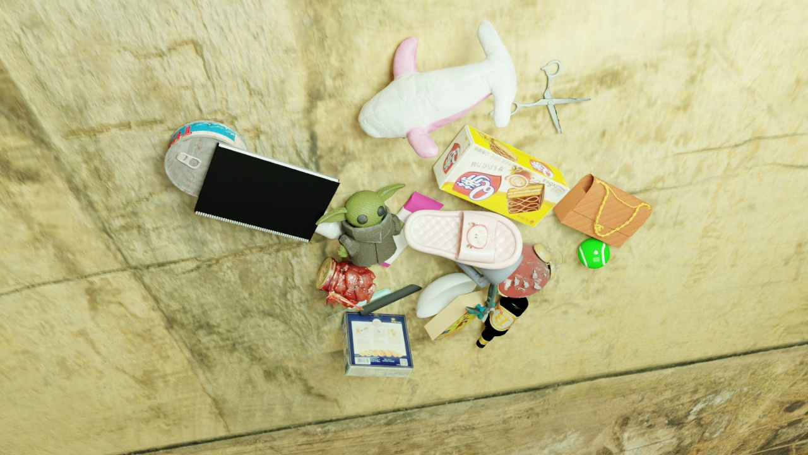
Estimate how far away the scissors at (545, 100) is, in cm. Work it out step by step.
Opposite edges: (559, 61), (512, 115)
True span parallel to the image plane ≈ 12.1 cm
Span in the image = sqrt((559 - 512)^2 + (115 - 61)^2) = 72 px
Focal length ≈ 580 px
Distance = focal length * true span / span in the image = 580 * 12.1 / 72 = 97.5 cm
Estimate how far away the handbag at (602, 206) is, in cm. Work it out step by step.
Opposite edges: (566, 194), (637, 229)
True span parallel to the image plane ≈ 15.9 cm
Span in the image = sqrt((637 - 566)^2 + (229 - 194)^2) = 79 px
Distance = focal length * true span / span in the image = 580 * 15.9 / 79 = 116.7 cm
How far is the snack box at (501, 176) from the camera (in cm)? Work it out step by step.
Opposite edges: (442, 152), (554, 205)
True span parallel to the image plane ≈ 22.5 cm
Span in the image = sqrt((554 - 442)^2 + (205 - 152)^2) = 124 px
Distance = focal length * true span / span in the image = 580 * 22.5 / 124 = 105.2 cm
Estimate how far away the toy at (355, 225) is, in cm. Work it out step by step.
Opposite edges: (316, 223), (402, 223)
True span parallel to the image plane ≈ 15.9 cm
Span in the image = 402 - 316 = 86 px
Distance = focal length * true span / span in the image = 580 * 15.9 / 86 = 107.2 cm
